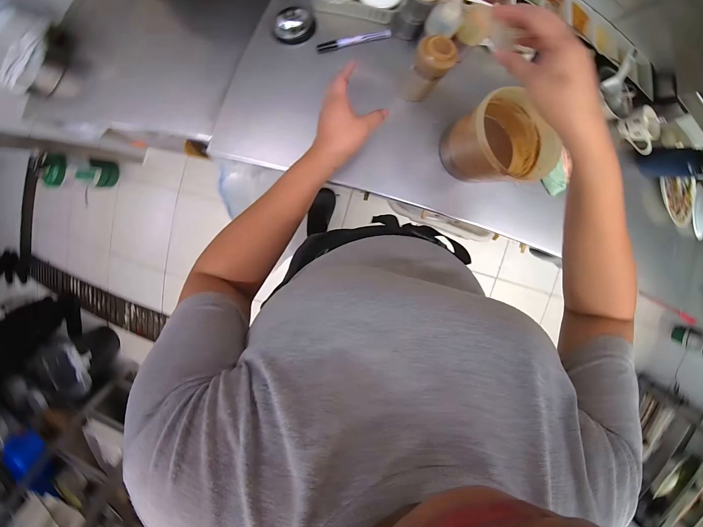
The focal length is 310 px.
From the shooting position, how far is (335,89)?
0.362m

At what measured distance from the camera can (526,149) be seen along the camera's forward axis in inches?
16.31

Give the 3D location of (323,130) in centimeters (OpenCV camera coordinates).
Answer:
(-3.9, -16.9, 37.3)

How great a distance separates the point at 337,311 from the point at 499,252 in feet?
4.826

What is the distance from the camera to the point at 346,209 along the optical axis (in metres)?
1.364

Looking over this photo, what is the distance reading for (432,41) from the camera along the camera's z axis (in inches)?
12.38

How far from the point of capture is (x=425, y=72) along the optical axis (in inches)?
14.08

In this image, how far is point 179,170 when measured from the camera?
1.276 metres

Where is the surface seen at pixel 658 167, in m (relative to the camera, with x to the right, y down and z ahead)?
(0.805, -0.261, 0.490)

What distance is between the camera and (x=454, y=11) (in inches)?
13.10

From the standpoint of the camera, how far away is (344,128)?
356 mm

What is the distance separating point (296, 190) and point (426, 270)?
0.578ft

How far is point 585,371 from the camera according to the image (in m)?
0.215

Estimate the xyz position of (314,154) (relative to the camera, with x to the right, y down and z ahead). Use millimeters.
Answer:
(-48, -135, 370)

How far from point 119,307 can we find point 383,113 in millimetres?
1745
